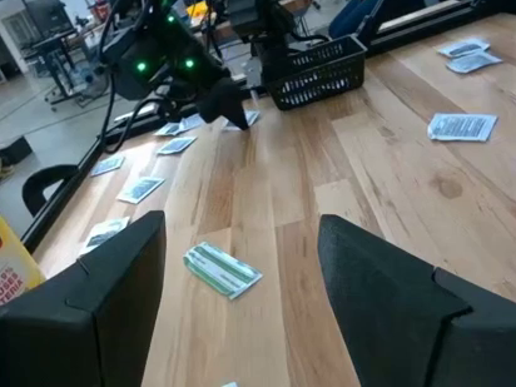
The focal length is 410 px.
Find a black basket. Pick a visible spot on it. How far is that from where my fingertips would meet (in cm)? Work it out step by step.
Where the fingertips would meet: at (251, 235), depth ≈ 11.0 cm
Black basket: at (319, 73), depth ≈ 63.1 cm
Ahead = object depth − fingertip depth = 63.1 − 11.0 = 52.1 cm
Right of the fingertips ≈ 15.5 cm
Down from the fingertips ≈ -16.1 cm
Straight-line distance = √(ahead² + right² + down²) = √(52.1² + 15.5² + (-16.1)²) = 56.7 cm
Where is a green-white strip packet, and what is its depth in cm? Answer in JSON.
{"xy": [226, 273], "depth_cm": 36.0}
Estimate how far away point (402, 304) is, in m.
0.070
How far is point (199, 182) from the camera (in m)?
0.538
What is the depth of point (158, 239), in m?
0.091
